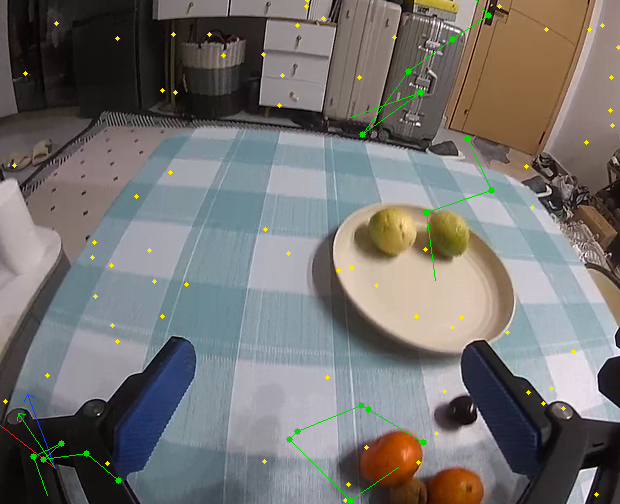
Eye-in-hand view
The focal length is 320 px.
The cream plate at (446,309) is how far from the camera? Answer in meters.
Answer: 0.33
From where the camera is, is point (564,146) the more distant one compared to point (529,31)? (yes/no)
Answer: Yes
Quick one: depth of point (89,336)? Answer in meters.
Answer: 0.25
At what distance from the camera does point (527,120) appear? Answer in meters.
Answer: 2.13
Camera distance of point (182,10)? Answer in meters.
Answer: 1.36
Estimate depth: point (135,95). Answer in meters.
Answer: 1.64
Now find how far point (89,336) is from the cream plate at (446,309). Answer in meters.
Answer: 0.38
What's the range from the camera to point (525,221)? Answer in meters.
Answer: 0.50
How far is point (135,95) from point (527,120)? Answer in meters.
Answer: 3.01
